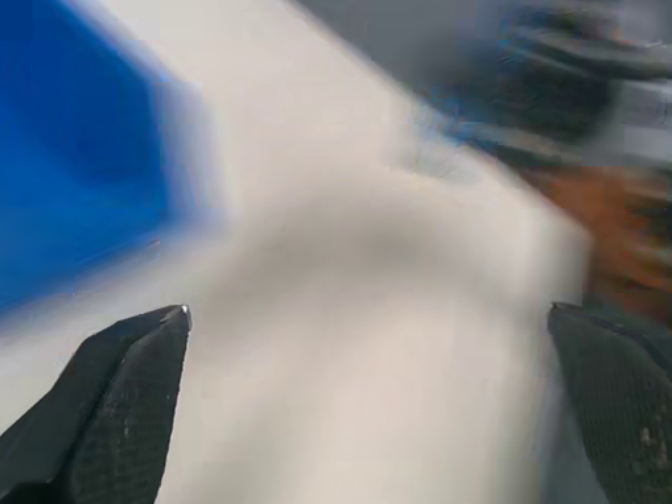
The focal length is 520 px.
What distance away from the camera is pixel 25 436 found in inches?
2.35

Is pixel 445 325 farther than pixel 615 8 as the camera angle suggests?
Yes

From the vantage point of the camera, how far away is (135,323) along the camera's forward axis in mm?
85

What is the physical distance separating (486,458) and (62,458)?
269 millimetres

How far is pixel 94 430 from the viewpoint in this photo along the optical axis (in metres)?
0.06

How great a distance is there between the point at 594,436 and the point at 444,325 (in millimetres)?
274

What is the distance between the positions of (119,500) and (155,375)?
2.0 cm

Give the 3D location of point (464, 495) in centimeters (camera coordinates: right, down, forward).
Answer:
(6.4, 12.2, 25.7)

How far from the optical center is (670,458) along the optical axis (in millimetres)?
66

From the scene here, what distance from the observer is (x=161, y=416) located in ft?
0.27

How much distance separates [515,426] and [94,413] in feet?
0.99

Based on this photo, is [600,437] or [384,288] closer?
[600,437]

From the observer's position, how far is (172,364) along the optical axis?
9.0 centimetres

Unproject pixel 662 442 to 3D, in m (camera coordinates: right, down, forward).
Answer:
(0.043, 0.025, 0.068)

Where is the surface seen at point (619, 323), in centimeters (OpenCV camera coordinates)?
(4.6, 1.2, 8.5)

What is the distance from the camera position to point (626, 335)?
0.08m

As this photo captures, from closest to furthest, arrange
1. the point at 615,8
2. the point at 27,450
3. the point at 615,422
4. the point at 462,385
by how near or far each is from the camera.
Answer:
the point at 27,450
the point at 615,422
the point at 615,8
the point at 462,385

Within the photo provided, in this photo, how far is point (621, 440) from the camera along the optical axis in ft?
0.25

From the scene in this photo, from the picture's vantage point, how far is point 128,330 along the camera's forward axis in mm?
81

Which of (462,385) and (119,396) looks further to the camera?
(462,385)

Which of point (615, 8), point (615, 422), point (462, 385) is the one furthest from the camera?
point (462, 385)

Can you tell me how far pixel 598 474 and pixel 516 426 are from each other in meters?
0.25
